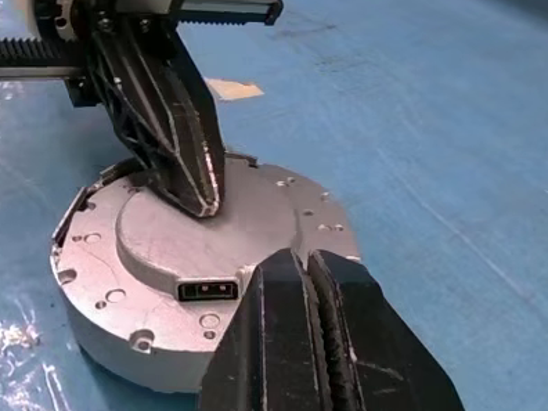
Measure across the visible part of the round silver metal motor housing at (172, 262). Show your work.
True span ≈ 9.2 cm
Endpoints: (78, 341), (285, 170)
Span in pixels = sqrt((285 - 78)^2 + (341 - 170)^2) = 268 px
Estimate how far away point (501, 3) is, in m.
0.459
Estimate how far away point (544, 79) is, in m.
0.356
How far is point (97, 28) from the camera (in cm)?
17.9
